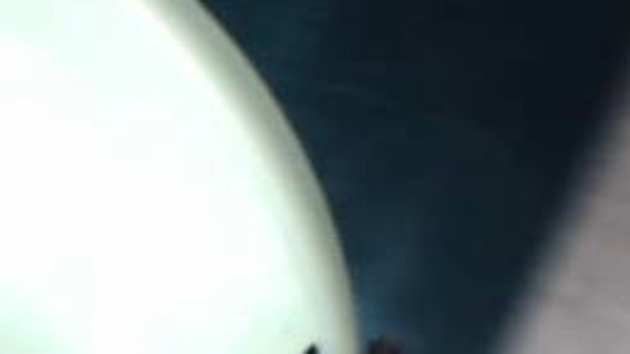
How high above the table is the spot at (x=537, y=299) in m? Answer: Measured up from the table, the spot at (x=537, y=299) is at 0.000 meters.
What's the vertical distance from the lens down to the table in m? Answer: The lens's height over the table is 0.303 meters.
